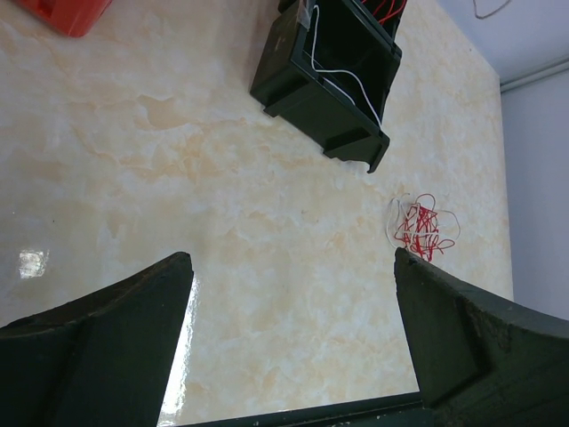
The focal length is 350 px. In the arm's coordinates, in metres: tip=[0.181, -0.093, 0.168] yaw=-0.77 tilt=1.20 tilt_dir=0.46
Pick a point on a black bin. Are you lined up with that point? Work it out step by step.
Black bin: pixel (307, 97)
Spot straight below the gripper: (159, 270)
Error right in the picture ≈ 0.101 m
Error up in the picture ≈ 0.157 m
Picture right, in the arm's axes = (cos(yaw), sin(yaw)) = (cos(-0.77), sin(-0.77)) = (0.718, -0.696)
Picture up, in the arm's axes = (-sin(yaw), cos(yaw)) = (0.696, 0.718)
Move = error right · picture right + error up · picture up = 0.101 · (0.718, -0.696) + 0.157 · (0.696, 0.718) = (0.182, 0.042) m
Goal = tip + move = (0.181, -0.093) + (0.182, 0.042) = (0.363, -0.051) m
Distance to move = √(0.182² + 0.042²) = 0.187 m
Lined up (within 0.02 m)? 0.187 ≥ 0.02, so no
